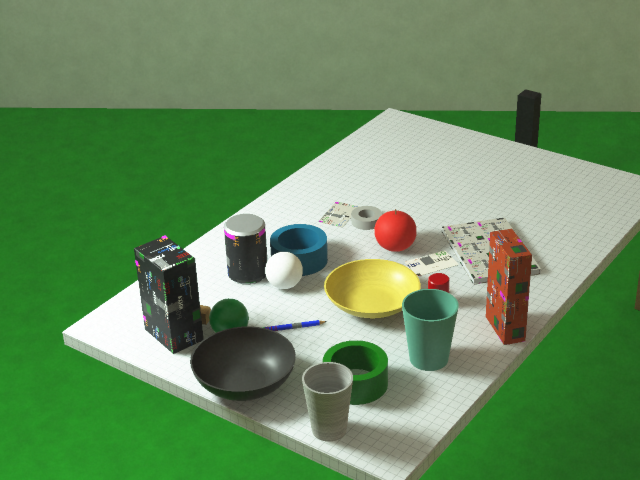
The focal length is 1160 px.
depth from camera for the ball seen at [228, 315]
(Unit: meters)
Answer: roughly 1.93 m
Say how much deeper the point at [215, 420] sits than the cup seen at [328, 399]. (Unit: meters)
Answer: roughly 1.53 m
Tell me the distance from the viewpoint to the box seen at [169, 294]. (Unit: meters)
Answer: roughly 1.87 m
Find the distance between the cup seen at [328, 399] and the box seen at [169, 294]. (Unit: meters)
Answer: roughly 0.35 m
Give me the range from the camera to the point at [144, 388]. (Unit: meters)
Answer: roughly 3.34 m
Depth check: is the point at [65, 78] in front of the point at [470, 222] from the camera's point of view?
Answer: no
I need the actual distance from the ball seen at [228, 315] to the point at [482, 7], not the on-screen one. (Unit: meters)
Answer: roughly 2.96 m
